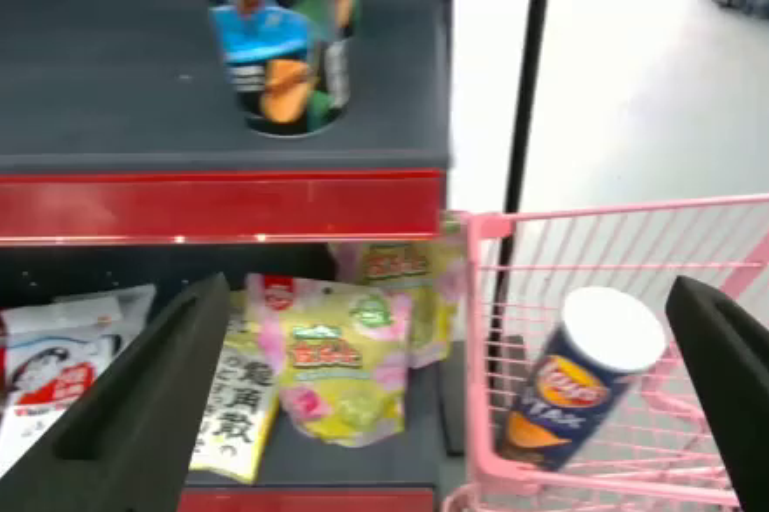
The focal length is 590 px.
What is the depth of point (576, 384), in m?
0.409
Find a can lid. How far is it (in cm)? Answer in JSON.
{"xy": [616, 331], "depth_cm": 39.6}
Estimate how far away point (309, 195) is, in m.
0.333
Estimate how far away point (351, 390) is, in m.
0.623
